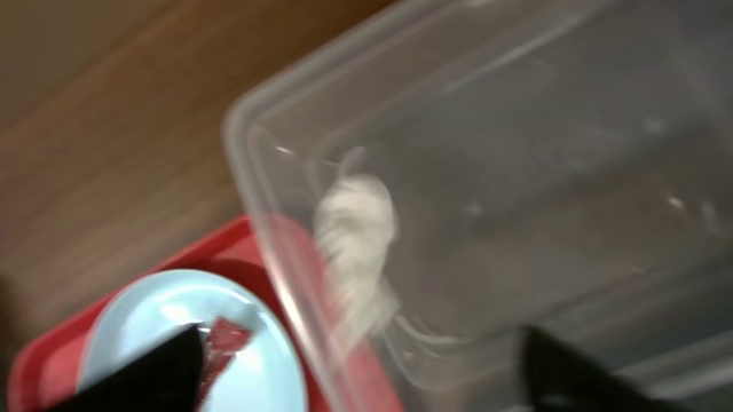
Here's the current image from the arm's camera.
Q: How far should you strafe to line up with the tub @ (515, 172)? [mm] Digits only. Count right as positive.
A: 100
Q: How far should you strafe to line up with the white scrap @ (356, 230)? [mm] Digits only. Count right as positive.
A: -5
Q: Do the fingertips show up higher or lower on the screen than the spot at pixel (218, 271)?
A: lower
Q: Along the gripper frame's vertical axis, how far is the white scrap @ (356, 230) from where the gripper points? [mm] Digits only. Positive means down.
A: 53
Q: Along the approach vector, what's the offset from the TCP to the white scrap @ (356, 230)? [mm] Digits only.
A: 158
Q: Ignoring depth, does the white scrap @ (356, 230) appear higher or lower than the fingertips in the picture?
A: higher
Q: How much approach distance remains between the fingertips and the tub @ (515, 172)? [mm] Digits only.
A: 160
